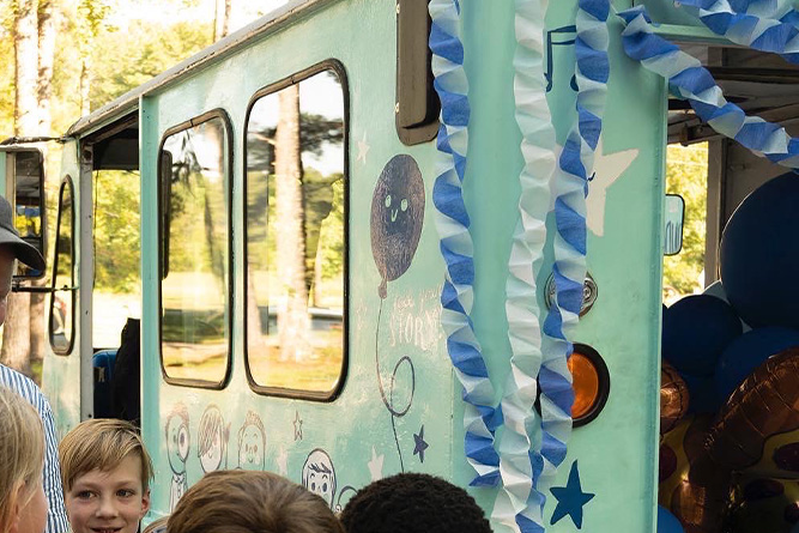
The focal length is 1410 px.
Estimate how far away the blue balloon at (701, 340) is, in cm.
511.3
